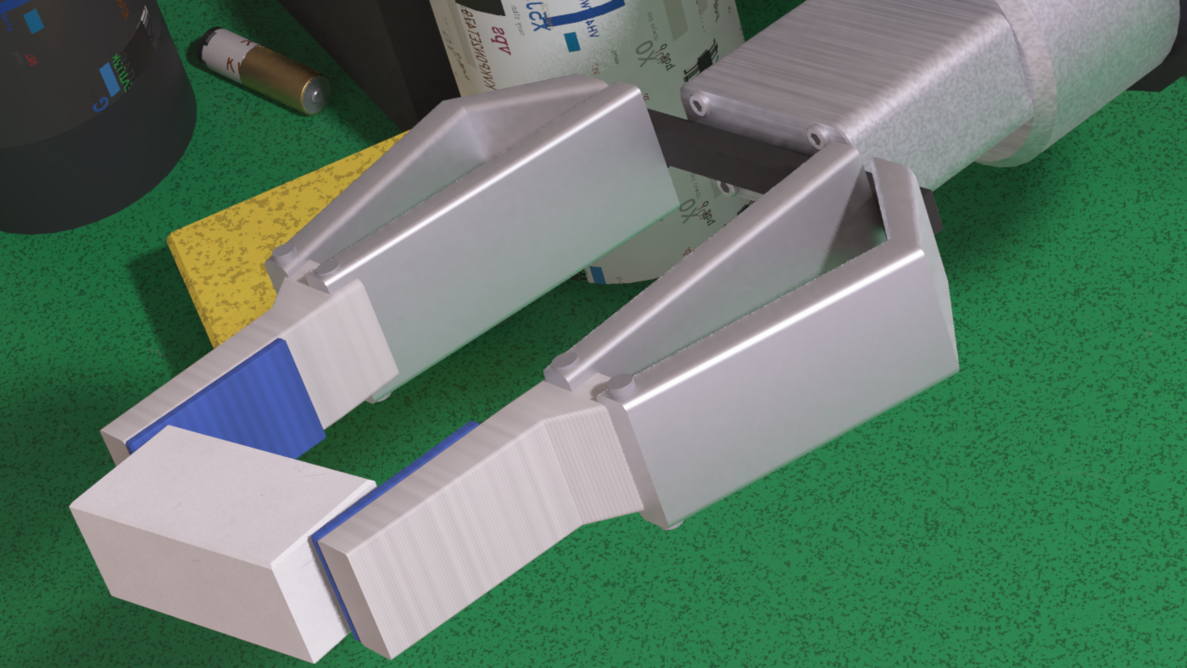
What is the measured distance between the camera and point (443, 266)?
0.623m

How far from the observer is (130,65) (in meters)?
1.060

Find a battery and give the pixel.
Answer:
(264, 70)

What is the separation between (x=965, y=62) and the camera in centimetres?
61.5

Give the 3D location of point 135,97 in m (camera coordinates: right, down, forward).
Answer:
(-0.146, -0.076, 1.066)

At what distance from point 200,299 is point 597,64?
0.144 meters

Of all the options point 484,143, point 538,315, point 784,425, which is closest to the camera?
point 784,425

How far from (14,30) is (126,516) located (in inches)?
18.99

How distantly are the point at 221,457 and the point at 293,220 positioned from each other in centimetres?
43.7

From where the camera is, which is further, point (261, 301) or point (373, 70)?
point (373, 70)

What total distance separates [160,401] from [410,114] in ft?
1.536

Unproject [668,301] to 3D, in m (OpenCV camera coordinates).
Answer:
(0.013, -0.006, 0.566)

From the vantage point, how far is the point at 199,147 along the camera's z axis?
1097mm

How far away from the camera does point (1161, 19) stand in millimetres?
640

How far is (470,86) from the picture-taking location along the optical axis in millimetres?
970

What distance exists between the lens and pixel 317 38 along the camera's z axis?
111.6cm

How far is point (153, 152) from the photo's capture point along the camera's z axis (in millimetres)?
1082

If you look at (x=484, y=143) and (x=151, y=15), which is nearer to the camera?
(x=484, y=143)
